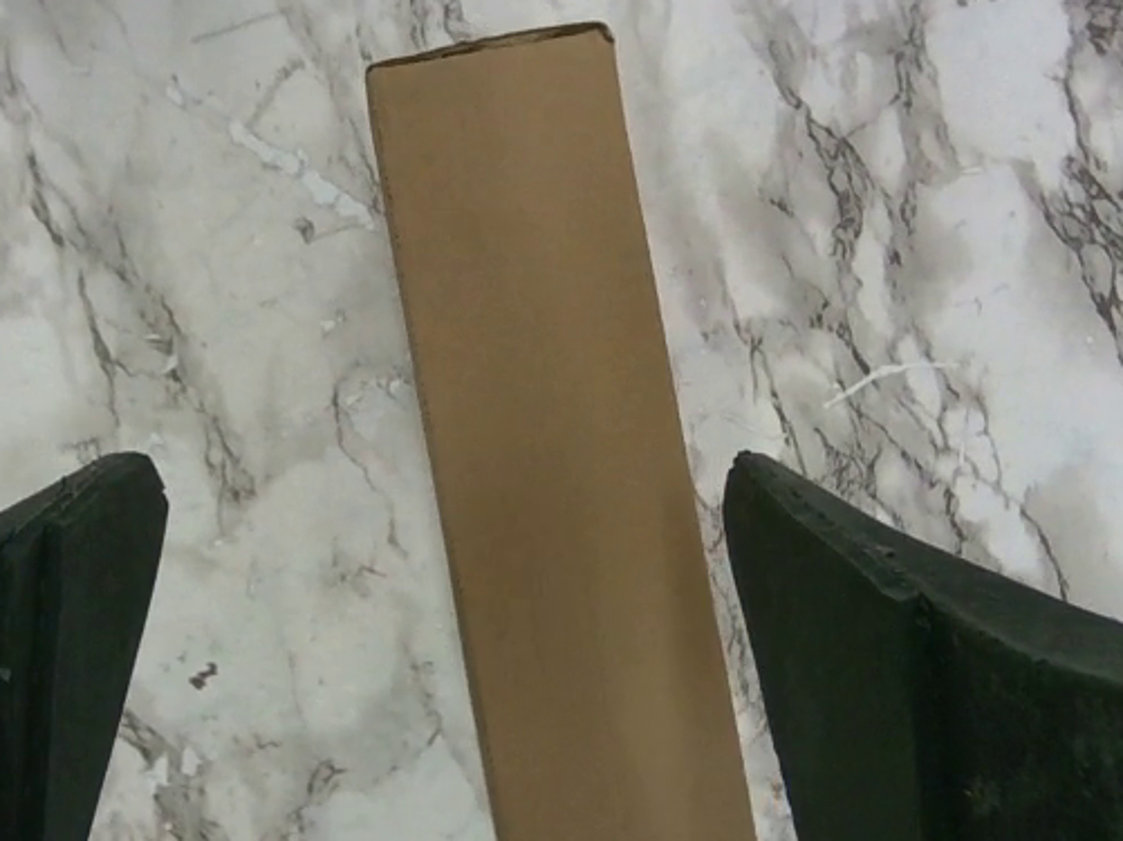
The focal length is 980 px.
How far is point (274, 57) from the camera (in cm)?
29.4
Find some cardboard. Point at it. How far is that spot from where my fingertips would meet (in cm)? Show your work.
Where the fingertips would meet: at (440, 473), depth ≈ 14.9 cm
Cardboard: at (518, 232), depth ≈ 19.6 cm
Ahead = object depth - fingertip depth = 19.6 - 14.9 = 4.7 cm
Right of the fingertips ≈ 1.4 cm
Down from the fingertips ≈ -4.2 cm
Total distance = √(ahead² + right² + down²) = √(4.7² + 1.4² + (-4.2)²) = 6.5 cm
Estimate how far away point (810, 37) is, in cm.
28.4
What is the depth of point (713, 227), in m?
0.285
